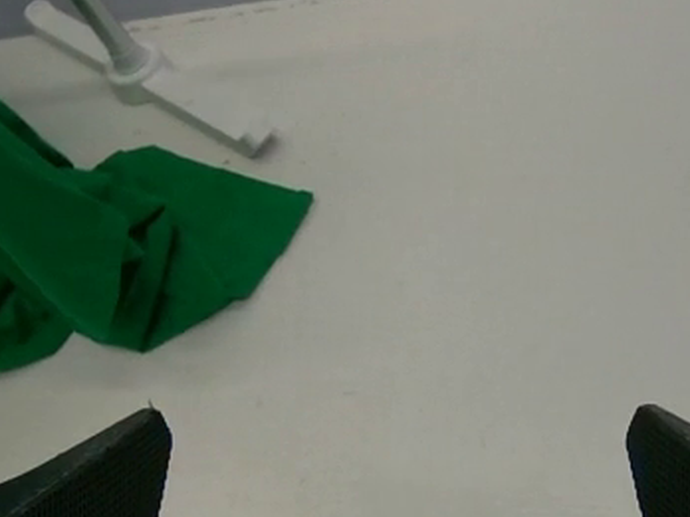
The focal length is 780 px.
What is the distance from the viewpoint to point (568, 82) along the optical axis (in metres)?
0.626

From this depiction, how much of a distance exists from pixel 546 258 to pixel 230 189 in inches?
10.23

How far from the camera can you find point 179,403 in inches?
21.95

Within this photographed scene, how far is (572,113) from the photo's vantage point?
0.607m

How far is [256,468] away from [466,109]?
329mm

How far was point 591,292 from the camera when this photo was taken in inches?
20.25

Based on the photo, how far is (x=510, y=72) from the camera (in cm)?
64.9

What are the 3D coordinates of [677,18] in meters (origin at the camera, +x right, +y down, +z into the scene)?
(0.272, -0.197, 0.632)

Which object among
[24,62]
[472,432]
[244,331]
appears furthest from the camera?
[24,62]

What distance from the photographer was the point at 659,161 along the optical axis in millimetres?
558

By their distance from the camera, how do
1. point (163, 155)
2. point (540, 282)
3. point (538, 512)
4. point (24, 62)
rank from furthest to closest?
point (24, 62) → point (163, 155) → point (540, 282) → point (538, 512)

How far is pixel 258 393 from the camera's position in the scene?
544mm

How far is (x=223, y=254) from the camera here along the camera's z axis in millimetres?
615

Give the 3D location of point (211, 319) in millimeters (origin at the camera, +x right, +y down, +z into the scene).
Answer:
(-99, 47, 592)

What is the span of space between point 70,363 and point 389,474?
0.272m

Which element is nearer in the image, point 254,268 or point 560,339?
point 560,339

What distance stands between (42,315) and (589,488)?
43.3cm

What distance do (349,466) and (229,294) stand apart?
0.558 feet

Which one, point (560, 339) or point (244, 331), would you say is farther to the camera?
point (244, 331)

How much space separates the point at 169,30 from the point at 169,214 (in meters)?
0.282

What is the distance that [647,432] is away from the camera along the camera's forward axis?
13.8 centimetres

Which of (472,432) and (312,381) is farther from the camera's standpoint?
(312,381)

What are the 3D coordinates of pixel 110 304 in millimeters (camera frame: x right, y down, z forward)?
(-158, 32, 540)
